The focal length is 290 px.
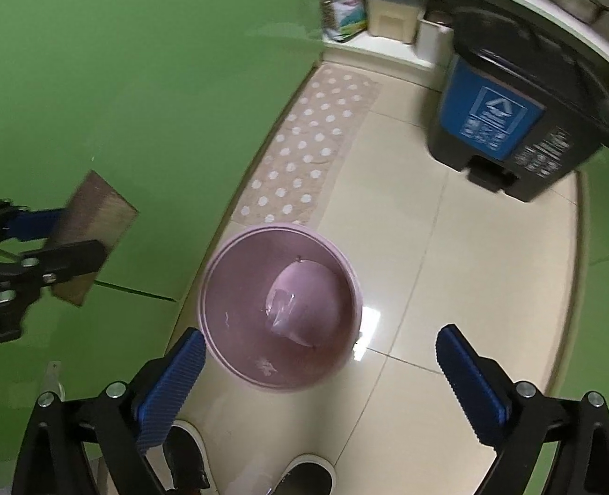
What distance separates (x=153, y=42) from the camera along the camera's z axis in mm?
261

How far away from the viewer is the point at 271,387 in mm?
322

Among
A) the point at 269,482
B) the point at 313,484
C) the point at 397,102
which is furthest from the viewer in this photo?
the point at 397,102

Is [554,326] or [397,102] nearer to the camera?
[554,326]

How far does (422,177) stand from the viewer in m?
0.659

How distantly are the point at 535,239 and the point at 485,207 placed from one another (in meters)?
0.174

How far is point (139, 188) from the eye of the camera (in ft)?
1.202

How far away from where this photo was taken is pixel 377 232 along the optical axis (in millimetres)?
637

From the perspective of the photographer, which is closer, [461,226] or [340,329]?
[340,329]

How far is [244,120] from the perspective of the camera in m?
0.557

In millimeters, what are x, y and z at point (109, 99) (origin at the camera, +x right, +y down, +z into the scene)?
(-232, -174, 249)

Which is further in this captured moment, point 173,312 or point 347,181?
point 347,181

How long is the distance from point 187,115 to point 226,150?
154 mm

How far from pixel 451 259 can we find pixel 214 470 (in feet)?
2.537

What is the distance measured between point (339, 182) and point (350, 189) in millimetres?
34

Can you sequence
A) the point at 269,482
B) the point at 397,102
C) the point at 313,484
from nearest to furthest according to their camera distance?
the point at 313,484, the point at 269,482, the point at 397,102

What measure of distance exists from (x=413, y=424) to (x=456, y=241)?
0.431m

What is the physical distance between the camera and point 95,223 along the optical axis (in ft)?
0.401

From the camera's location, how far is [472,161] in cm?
60.5

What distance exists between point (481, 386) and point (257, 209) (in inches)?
25.83

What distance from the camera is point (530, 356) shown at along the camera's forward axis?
504mm

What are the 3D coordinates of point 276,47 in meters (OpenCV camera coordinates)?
(-0.067, -0.440, 0.524)

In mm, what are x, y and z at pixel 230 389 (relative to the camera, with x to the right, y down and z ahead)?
(-171, 320, 585)
